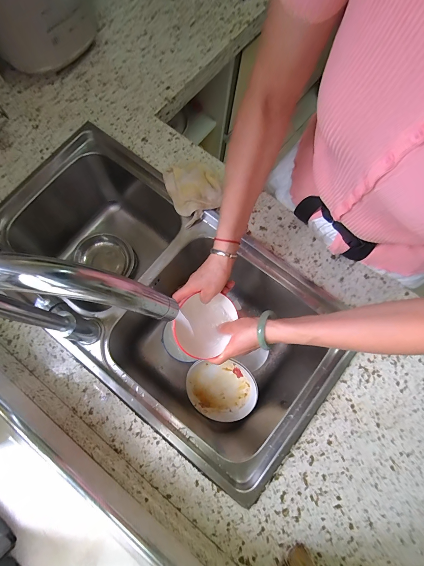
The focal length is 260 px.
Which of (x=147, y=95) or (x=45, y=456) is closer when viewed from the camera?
(x=45, y=456)

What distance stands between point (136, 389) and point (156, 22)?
90.0 cm

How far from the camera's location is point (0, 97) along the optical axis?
615mm

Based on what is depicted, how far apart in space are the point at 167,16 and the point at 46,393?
0.942 meters

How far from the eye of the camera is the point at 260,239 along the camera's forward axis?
55.8 centimetres

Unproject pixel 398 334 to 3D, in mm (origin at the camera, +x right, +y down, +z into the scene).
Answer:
(222, 67, 331)

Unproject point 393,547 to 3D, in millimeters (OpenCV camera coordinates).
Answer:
(293, 436, 397)

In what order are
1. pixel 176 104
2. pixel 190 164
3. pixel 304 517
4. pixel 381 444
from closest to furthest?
pixel 304 517
pixel 381 444
pixel 190 164
pixel 176 104

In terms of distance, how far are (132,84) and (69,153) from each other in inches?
9.27

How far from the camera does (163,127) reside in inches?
24.80

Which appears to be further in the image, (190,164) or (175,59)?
(175,59)

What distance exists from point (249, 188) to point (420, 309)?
0.890ft

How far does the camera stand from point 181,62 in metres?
0.700

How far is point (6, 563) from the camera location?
241 mm

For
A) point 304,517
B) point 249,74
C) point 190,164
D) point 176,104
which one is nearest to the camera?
point 304,517

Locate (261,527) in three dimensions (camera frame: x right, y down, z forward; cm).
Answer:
(8.0, 40.9, 38.5)

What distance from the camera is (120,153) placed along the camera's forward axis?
1.954ft

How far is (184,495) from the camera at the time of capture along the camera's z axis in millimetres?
386

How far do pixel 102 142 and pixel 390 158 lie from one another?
56.6 cm

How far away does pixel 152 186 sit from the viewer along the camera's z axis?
0.595 m

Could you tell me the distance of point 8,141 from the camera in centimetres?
58.2

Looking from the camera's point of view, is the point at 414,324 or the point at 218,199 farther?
the point at 218,199

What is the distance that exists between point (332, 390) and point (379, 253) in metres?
0.247
